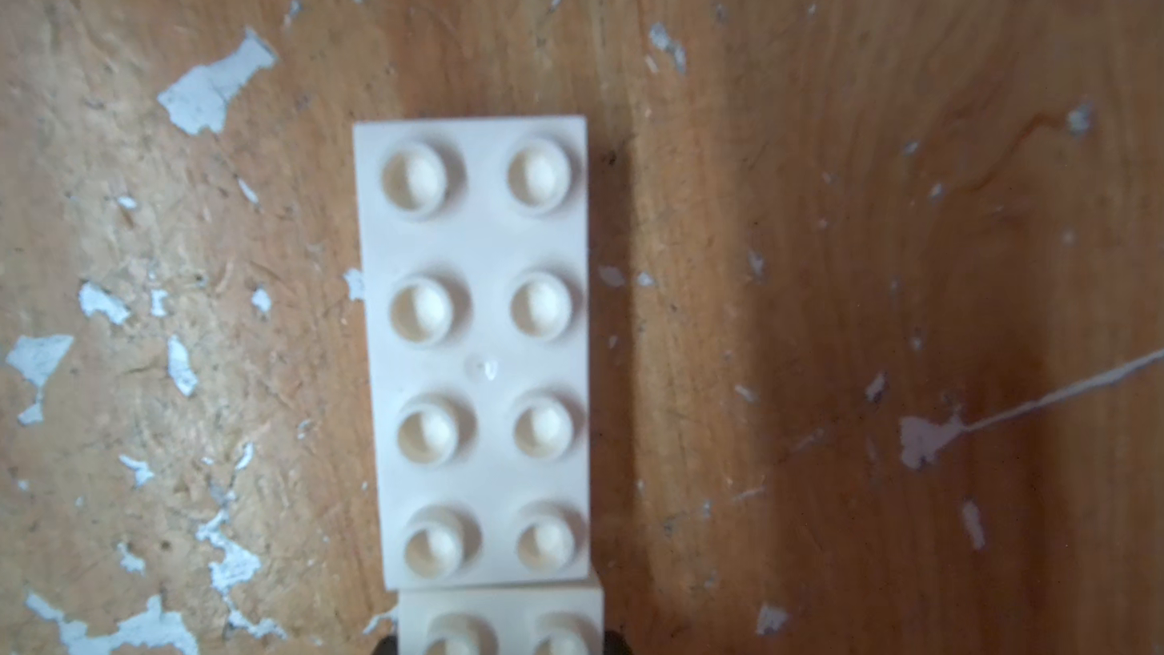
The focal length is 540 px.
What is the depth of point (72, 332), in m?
0.098
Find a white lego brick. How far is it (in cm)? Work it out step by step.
Position in the image: (471, 190)
Endpoints: (369, 357), (586, 346)
Apparent span = √((586 - 369)² + (357 - 346)²) = 217 px
True span ≈ 3.2 cm
Depth = focal length × true span / apparent span = 540 × 3.2 / 217 = 8.0 cm
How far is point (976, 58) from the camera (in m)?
0.099
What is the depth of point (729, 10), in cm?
9.5
